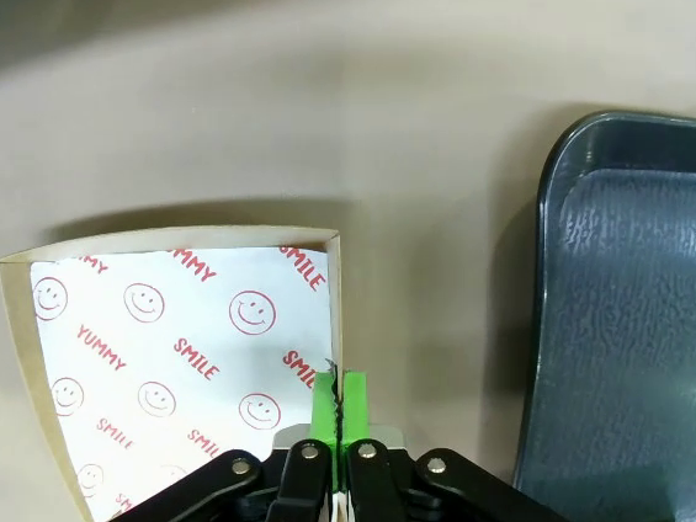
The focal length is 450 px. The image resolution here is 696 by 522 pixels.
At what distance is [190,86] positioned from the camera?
148 mm

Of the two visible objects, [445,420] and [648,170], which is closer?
[648,170]

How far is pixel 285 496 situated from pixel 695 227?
184 mm

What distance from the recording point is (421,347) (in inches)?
6.58

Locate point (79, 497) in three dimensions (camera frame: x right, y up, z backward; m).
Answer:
(-0.138, -0.122, -0.177)

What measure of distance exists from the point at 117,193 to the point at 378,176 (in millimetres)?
100

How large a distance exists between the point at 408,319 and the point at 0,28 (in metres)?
0.226

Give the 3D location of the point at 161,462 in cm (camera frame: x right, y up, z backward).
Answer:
(-8.3, -9.0, -17.4)

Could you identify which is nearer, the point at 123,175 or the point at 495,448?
the point at 123,175

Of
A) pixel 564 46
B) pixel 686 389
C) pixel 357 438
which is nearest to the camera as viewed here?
pixel 357 438

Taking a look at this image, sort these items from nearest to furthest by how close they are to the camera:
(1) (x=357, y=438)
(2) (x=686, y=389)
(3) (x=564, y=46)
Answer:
(1) (x=357, y=438)
(3) (x=564, y=46)
(2) (x=686, y=389)

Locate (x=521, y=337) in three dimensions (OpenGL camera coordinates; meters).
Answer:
(0.069, -0.030, -0.165)

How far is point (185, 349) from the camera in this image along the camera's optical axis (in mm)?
160

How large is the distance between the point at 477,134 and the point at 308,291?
81 millimetres

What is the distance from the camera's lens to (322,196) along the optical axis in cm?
15.6

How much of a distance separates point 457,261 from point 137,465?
0.167m

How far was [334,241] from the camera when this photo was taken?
15.0 centimetres

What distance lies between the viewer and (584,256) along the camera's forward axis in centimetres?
15.3

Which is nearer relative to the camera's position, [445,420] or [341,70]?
[341,70]

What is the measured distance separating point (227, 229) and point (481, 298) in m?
0.095

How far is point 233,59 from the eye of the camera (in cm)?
14.5

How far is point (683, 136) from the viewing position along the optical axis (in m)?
0.124

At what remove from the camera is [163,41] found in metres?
0.144
